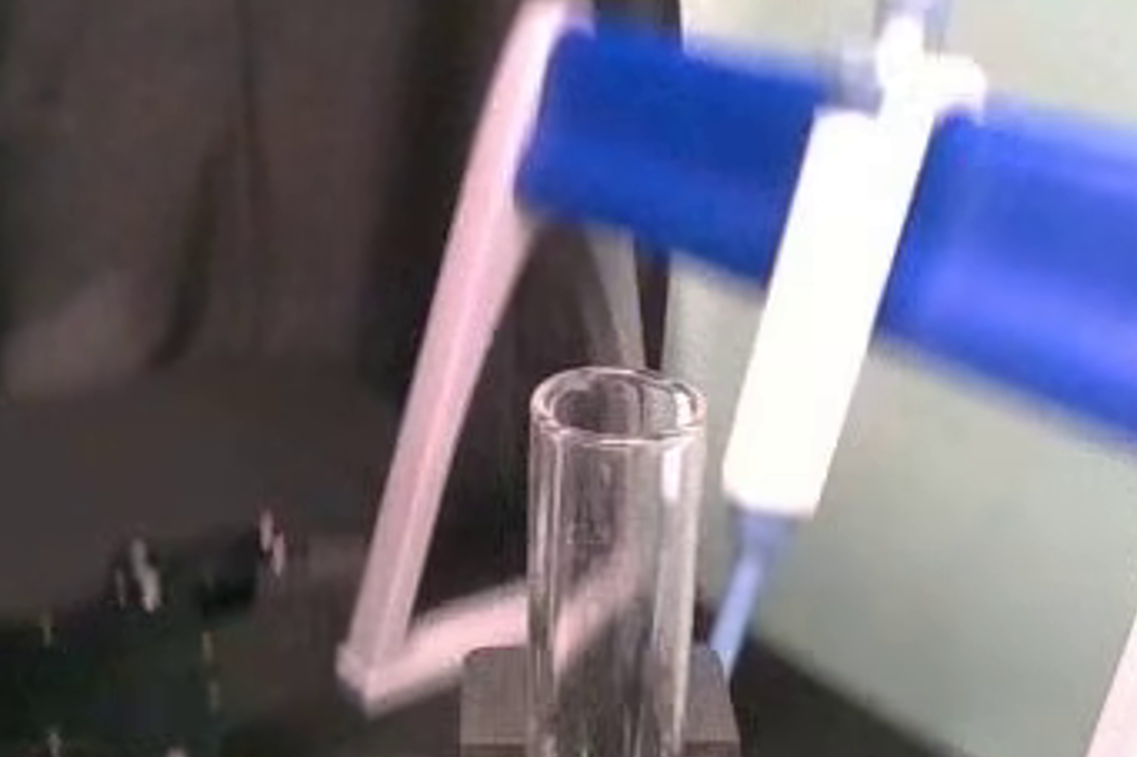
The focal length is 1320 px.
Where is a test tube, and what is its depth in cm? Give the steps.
Position in the image: (601, 658)
Endpoints: (531, 662), (687, 665)
Size in the image = √((687 - 531)² + (665 - 662)²) = 156 px
Physical size ≈ 1.7 cm
Distance from the camera = focal length · physical size / size in the image = 1320 · 1.7 / 156 = 14.4 cm
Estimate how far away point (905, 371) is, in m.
0.859
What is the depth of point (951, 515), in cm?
85.2
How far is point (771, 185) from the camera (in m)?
0.394
